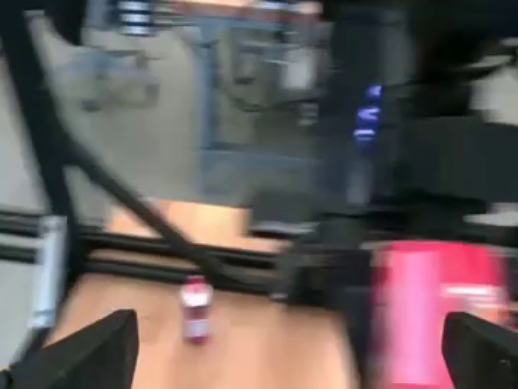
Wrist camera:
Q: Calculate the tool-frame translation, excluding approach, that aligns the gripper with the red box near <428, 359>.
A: Right: 50mm and down: 35mm.
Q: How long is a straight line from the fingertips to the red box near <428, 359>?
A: 74mm.
